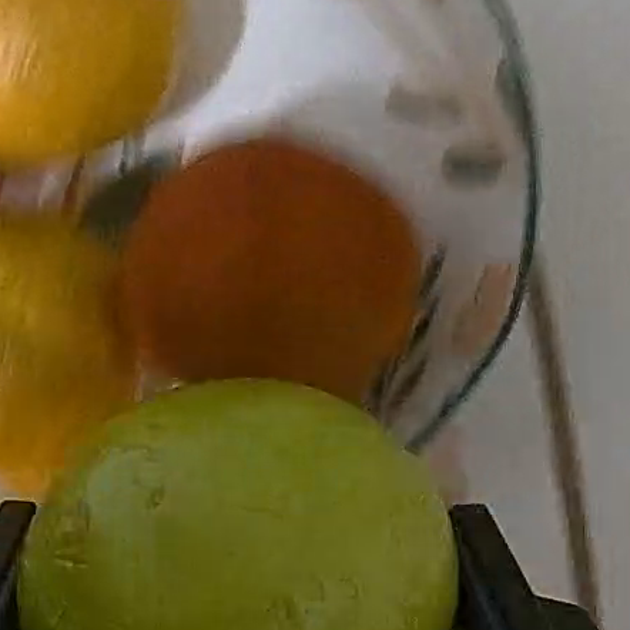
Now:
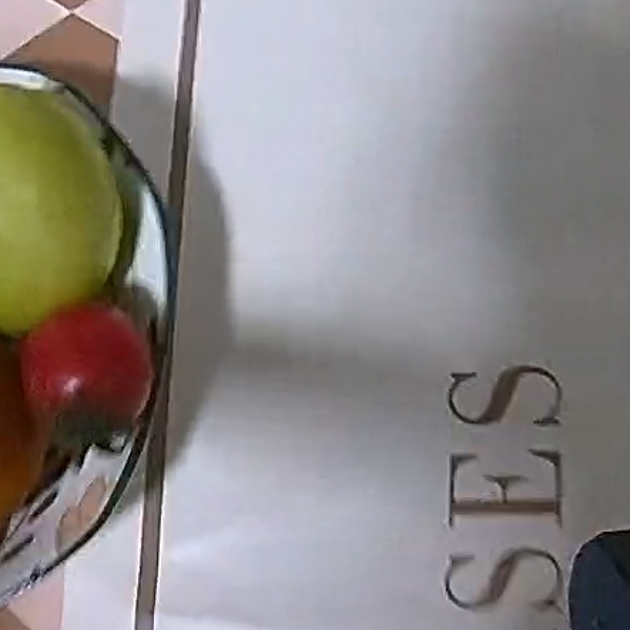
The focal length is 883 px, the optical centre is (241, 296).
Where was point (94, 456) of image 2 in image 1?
[469, 248]
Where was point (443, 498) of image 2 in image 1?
out of view
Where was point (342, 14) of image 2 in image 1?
out of view
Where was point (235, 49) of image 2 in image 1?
out of view
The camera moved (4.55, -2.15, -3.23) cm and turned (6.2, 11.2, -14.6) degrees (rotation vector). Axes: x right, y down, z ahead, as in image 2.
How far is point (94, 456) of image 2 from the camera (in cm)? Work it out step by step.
Match in image 1: (469, 248)
Lens distortion: too large to triangulate
Estimated depth ~ 20.3 cm
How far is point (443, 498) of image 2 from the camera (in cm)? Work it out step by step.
Match in image 1: out of view, so can't triangulate
Estimated depth ~ 20.9 cm
